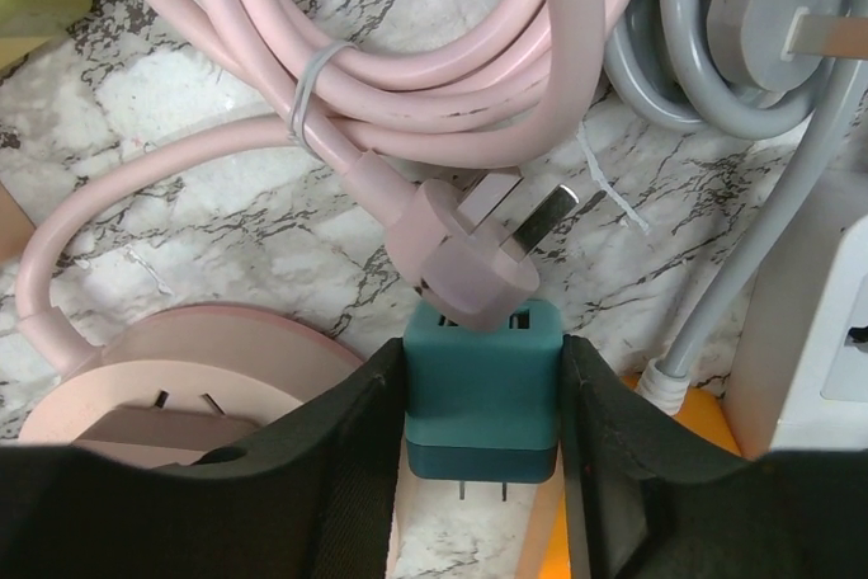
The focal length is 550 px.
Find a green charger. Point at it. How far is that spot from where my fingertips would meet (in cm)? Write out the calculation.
Where the fingertips would meet: pixel (485, 349), depth ≈ 14.9 cm
Green charger: pixel (479, 429), depth ≈ 14.1 cm
Ahead = object depth − fingertip depth = 14.1 − 14.9 = -0.8 cm
Right of the fingertips ≈ -0.1 cm
Down from the fingertips ≈ 2.0 cm
Total distance = √(ahead² + right² + down²) = √((-0.8)² + (-0.1)² + 2.0²) = 2.2 cm
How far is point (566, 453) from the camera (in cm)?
13.9
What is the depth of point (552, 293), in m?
0.15
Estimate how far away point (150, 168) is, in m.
0.14
